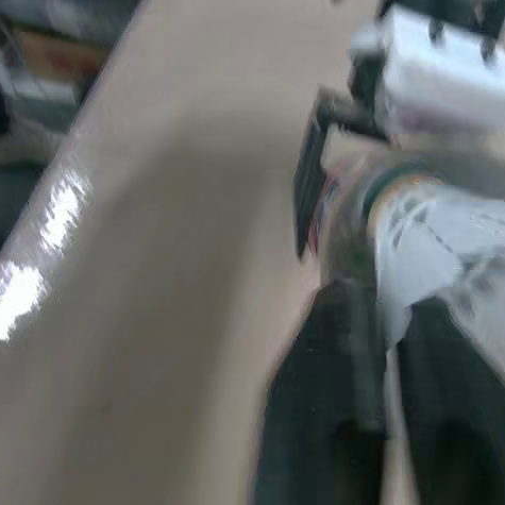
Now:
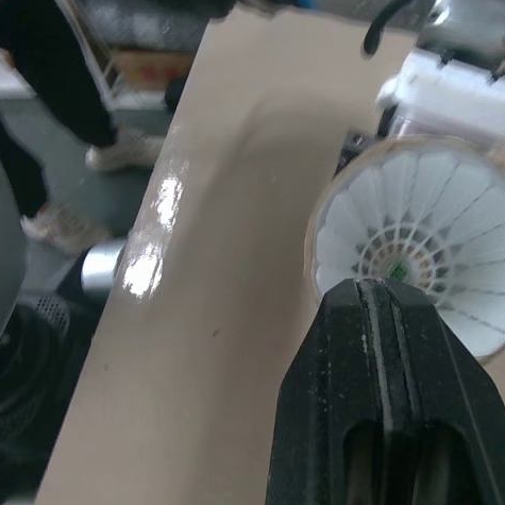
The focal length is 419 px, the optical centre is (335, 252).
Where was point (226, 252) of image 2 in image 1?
[131, 289]
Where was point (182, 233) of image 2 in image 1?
[72, 260]
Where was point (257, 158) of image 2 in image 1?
[180, 176]
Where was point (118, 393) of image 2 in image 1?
out of view
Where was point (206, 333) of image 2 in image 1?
[93, 397]
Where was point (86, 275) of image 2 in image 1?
out of view
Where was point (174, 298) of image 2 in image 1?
[52, 348]
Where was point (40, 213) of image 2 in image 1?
out of view
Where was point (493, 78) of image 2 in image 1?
moved
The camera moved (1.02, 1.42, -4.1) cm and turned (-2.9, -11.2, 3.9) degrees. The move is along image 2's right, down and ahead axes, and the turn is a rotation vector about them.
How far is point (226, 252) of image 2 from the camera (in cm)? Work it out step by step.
Match in image 1: (131, 289)
Lens distortion: small
Corrected for the turn = (131, 289) rotated by (2.9, 11.2, -3.9) degrees = (227, 276)
Shift in y = 276 - 252 = 24 px
Pixels from centre = 276 - 252 = 24 px
Depth = (focal length * move down - pixels from centre * move ahead) / shift = (419 * 1.42 - 24 * (-4.1)) / 24 = (594.98 - (-98.4)) / 24 = 693.38 / 24 = 28.9 cm
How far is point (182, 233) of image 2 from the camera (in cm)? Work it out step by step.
Match in image 1: (72, 260)
Lens distortion: small
Corrected for the turn = (72, 260) rotated by (2.9, 11.2, -3.9) degrees = (175, 253)
Shift in y = 253 - 233 = 20 px
Pixels from centre = 253 - 252 = 1 px
Depth = (focal length * move down - pixels from centre * move ahead) / shift = (419 * 1.42 - 1 * (-4.1)) / 20 = (594.98 - (-4.1)) / 20 = 599.08 / 20 = 30.0 cm
